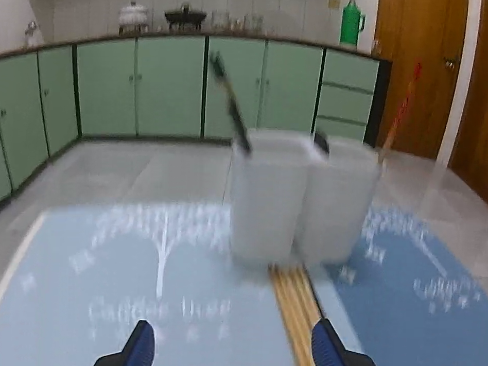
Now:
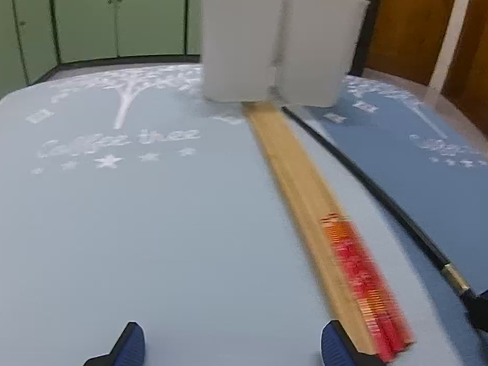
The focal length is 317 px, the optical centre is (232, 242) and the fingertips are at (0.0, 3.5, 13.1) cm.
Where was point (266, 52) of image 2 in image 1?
[291, 221]
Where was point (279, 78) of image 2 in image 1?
[300, 235]
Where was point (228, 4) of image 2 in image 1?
[258, 185]
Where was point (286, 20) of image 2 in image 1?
[308, 193]
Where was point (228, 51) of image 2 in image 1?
[257, 221]
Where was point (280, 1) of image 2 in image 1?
[304, 180]
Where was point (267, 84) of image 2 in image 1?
[289, 242]
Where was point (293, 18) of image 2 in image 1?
[315, 192]
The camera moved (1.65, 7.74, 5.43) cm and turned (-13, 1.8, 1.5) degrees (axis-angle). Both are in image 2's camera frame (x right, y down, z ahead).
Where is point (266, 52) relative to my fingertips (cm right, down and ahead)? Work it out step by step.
Same point in image 1: (291, 221)
Lens distortion: too large to triangulate
Depth ≈ 24.4 cm
Right of the camera ≈ 3.1 cm
Down from the camera ≈ -16.9 cm
From the fingertips = (right, down, depth) − fingertips = (3.1, -16.9, 24.4) − (0.0, 3.5, 13.1) = (3.1, -20.4, 11.3) cm
Between the fingers? no
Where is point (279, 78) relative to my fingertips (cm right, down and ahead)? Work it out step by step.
Same point in image 1: (300, 235)
Lens distortion: too large to triangulate
Depth ≈ 27.6 cm
Right of the camera ≈ 4.6 cm
Down from the camera ≈ -16.0 cm
From the fingertips = (right, down, depth) − fingertips = (4.6, -16.0, 27.6) − (0.0, 3.5, 13.1) = (4.6, -19.5, 14.5) cm
Between the fingers? no
